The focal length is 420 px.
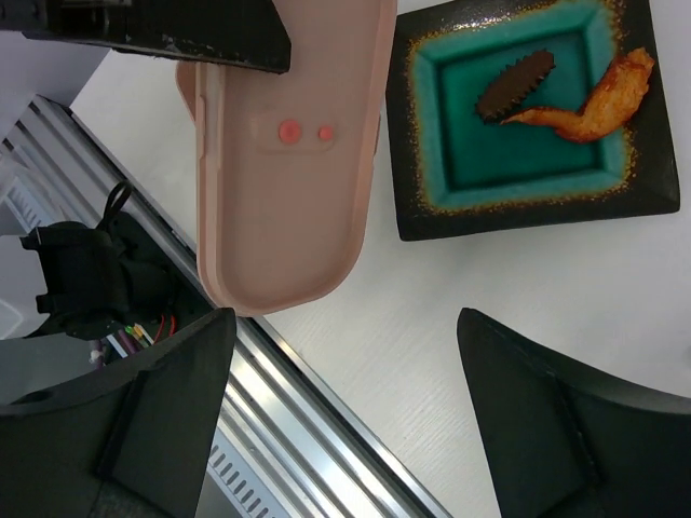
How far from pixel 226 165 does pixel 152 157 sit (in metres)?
0.35

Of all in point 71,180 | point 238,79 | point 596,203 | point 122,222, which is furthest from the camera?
point 71,180

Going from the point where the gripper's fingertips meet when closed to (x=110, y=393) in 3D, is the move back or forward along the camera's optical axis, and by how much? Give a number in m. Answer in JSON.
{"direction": "back", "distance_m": 0.073}

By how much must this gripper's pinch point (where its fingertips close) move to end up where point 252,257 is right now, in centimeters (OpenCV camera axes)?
(-4.4, -2.2, 5.0)

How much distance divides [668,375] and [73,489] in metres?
0.38

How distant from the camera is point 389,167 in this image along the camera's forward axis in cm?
39.0

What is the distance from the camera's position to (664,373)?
1.040ft

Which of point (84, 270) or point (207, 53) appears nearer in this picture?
point (207, 53)

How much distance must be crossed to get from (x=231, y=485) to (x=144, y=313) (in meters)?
0.19

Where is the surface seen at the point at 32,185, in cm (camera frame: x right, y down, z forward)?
(-39.2, -9.7, 51.6)

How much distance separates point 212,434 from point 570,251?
31.5 centimetres

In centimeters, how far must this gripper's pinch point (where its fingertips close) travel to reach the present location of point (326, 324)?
25.1

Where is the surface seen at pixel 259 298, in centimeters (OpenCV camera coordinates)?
(-4.5, 1.7, 21.1)

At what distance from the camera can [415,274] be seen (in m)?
0.38

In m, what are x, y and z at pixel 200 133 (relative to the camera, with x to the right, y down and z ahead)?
(-0.058, -0.051, 0.165)

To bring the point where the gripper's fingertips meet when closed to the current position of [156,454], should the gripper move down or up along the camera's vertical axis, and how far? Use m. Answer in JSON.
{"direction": "down", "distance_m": 0.022}

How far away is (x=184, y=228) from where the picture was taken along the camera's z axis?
451 mm

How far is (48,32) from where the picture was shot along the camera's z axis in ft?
0.32

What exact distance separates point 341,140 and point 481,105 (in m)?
0.18

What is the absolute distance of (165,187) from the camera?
18.15 inches

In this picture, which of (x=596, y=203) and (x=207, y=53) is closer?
(x=207, y=53)

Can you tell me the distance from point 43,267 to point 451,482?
0.36 meters

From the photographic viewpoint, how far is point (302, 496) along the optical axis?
1.276ft

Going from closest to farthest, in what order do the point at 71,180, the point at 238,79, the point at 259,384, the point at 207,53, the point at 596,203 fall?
the point at 207,53 → the point at 238,79 → the point at 596,203 → the point at 259,384 → the point at 71,180

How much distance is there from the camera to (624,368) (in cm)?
32.5

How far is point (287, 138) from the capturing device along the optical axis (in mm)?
190

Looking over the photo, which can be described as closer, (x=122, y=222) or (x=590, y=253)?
(x=590, y=253)
